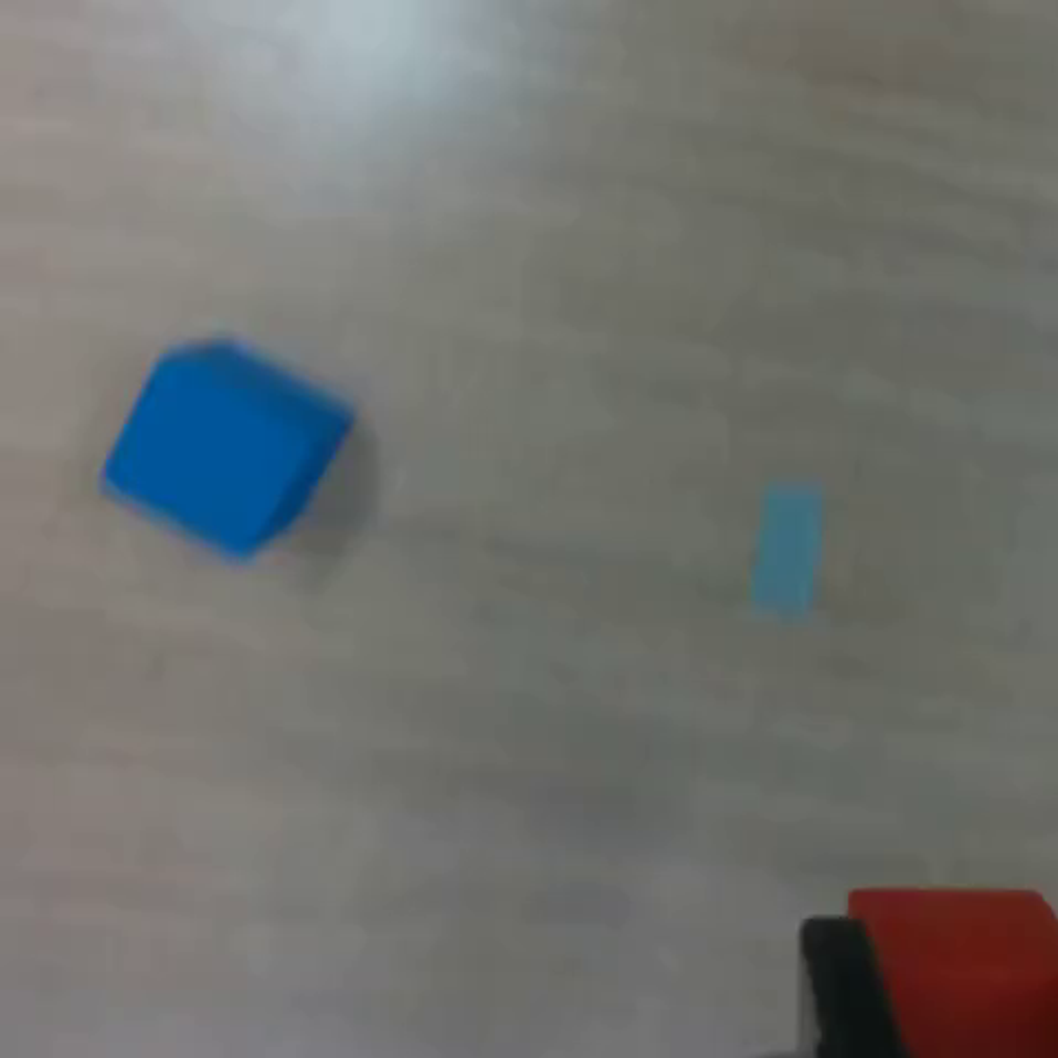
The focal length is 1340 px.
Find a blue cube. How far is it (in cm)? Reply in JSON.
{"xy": [228, 442], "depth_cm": 20.7}
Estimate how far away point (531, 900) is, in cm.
25.5
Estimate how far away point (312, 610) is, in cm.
24.2
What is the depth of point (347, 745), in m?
0.25
